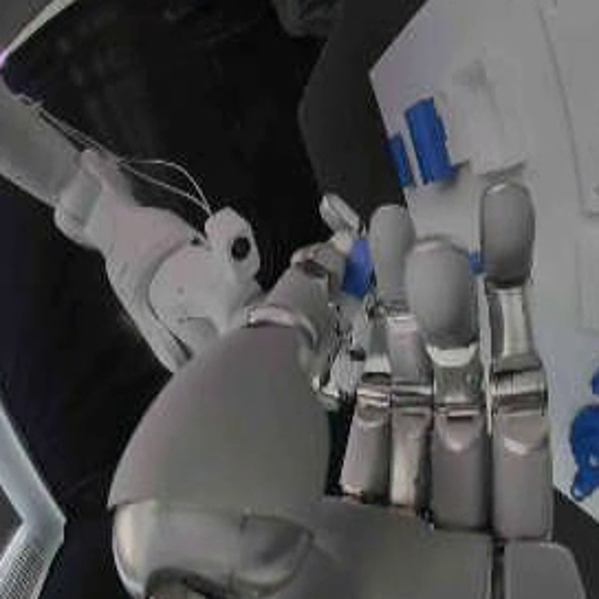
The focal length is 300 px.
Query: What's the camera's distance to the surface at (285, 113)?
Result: ~1.254 m
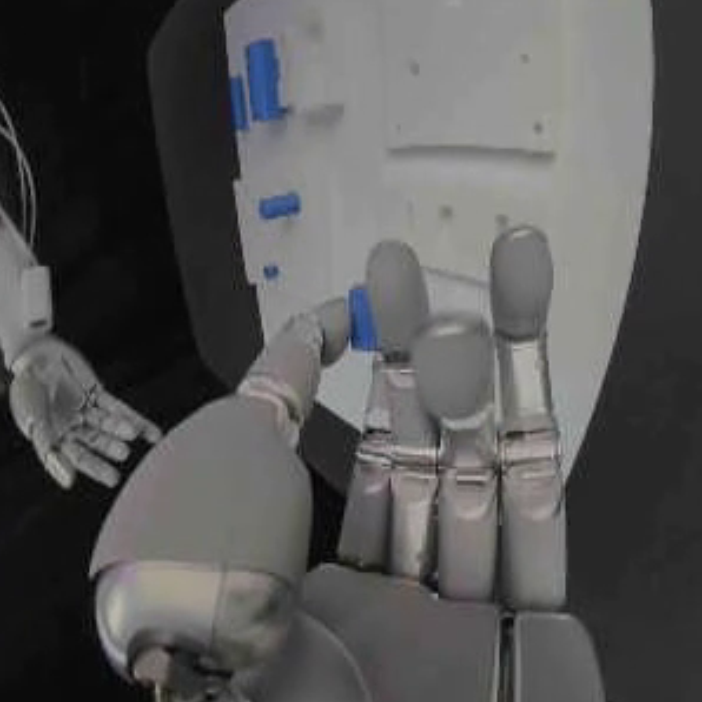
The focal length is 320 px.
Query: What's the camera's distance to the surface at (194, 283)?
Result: ~0.608 m
